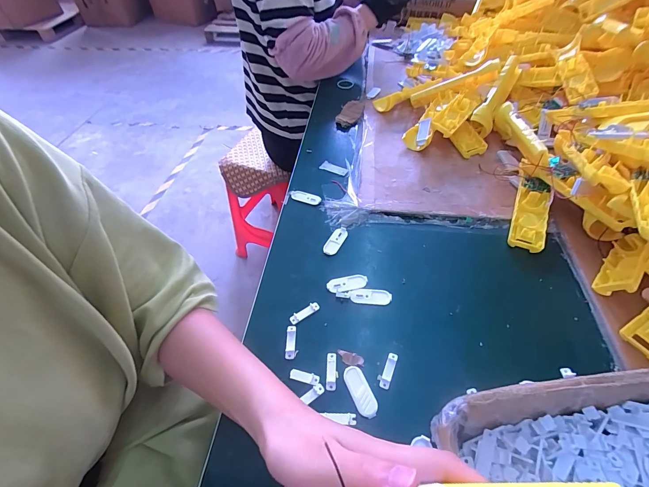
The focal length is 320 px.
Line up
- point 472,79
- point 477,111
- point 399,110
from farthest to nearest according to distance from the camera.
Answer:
point 399,110
point 472,79
point 477,111

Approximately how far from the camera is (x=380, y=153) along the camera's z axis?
0.569m

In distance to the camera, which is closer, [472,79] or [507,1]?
[472,79]

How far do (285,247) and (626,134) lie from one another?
0.454 meters

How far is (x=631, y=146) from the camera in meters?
0.361

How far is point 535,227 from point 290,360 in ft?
1.206

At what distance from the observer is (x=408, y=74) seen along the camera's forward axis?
2.454 feet

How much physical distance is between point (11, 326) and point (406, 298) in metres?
0.347

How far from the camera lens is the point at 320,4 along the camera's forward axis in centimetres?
70.3

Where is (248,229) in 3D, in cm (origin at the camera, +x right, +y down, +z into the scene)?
(-29.7, -5.3, 125.9)

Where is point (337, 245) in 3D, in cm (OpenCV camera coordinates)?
(1.8, 0.3, 44.2)

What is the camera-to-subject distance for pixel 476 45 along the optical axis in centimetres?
70.2

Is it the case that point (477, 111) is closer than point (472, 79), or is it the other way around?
point (477, 111)

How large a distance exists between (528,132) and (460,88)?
189mm

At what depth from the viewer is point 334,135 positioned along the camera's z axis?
0.626 metres

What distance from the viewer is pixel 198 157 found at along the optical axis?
1.887 meters

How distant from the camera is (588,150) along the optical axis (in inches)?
16.36

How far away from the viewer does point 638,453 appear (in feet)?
0.743

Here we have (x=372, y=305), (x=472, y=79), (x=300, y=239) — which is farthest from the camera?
(x=472, y=79)

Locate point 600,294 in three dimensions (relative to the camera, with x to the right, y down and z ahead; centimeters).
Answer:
(32.6, 6.1, 36.4)

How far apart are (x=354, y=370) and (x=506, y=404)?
0.470ft

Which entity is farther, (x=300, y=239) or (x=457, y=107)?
(x=457, y=107)

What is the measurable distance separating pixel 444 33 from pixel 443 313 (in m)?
0.846
